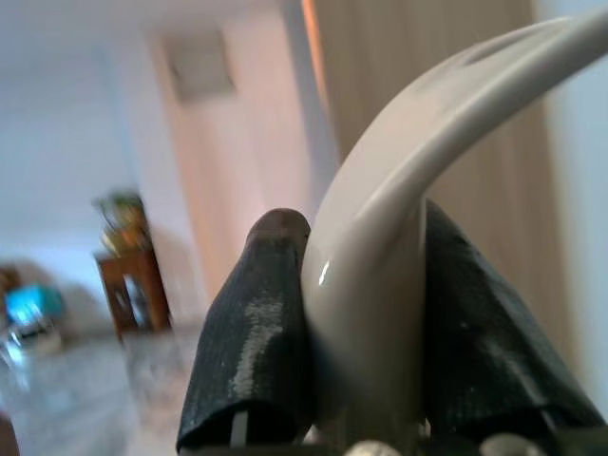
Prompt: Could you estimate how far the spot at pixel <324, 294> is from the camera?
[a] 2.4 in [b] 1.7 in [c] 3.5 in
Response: a

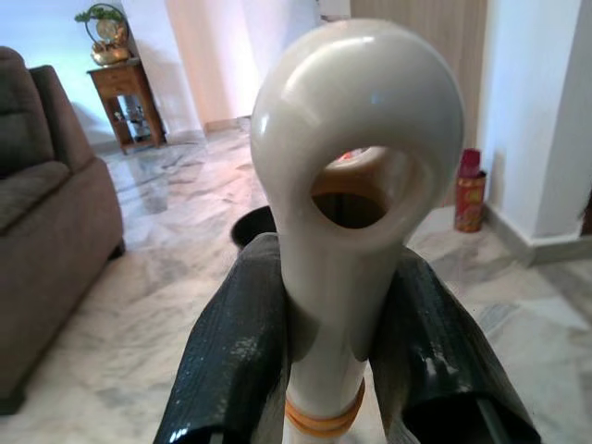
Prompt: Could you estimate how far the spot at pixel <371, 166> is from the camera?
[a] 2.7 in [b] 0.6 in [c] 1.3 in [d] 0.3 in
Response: a

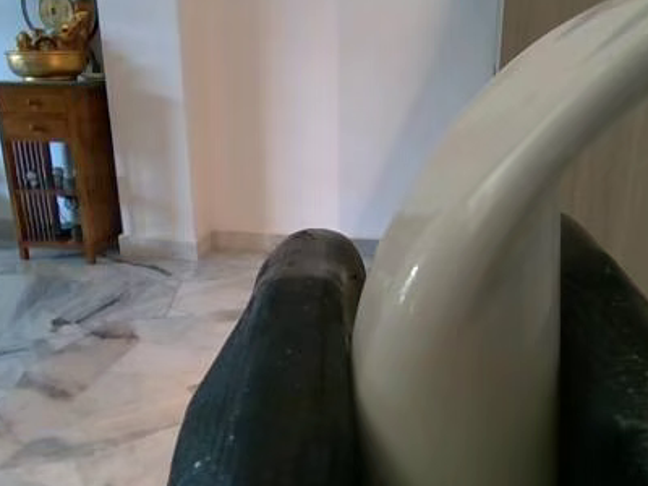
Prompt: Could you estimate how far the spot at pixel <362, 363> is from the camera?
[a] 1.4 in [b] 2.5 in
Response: b

